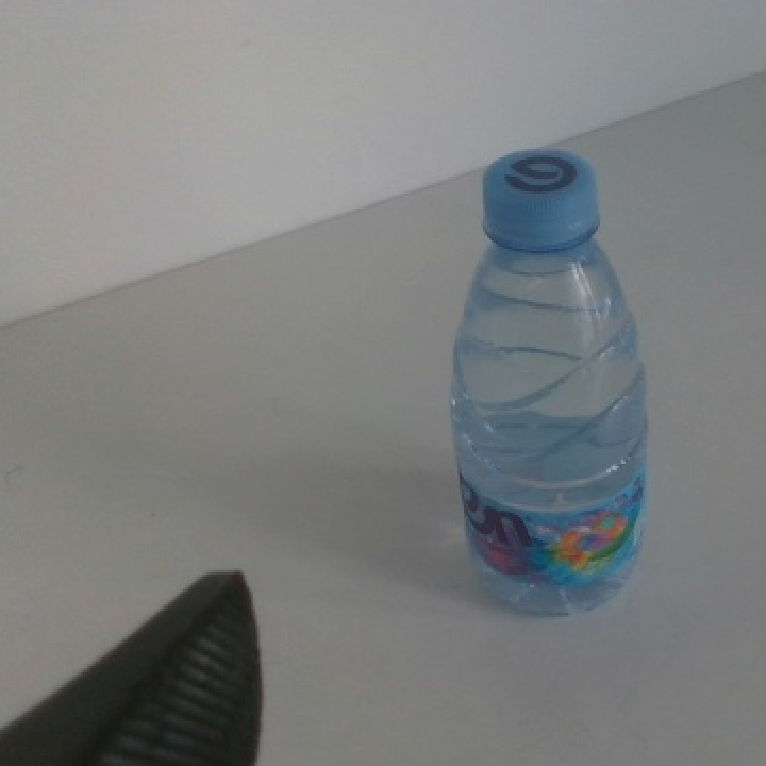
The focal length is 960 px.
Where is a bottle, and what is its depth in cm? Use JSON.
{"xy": [547, 384], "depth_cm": 28.5}
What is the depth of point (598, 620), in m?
0.352
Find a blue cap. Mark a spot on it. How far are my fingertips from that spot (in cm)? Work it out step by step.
Where the fingertips would meet: at (548, 633), depth ≈ 11.9 cm
Blue cap: at (539, 181), depth ≈ 25.8 cm
Forward = object depth − fingertip depth = 25.8 − 11.9 = 13.9 cm
Right of the fingertips ≈ 0.2 cm
Down from the fingertips ≈ -8.5 cm
Straight-line distance = √(forward² + right² + down²) = √(13.9² + 0.2² + (-8.5)²) = 16.3 cm
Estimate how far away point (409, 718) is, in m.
0.324
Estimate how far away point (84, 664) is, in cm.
35.0
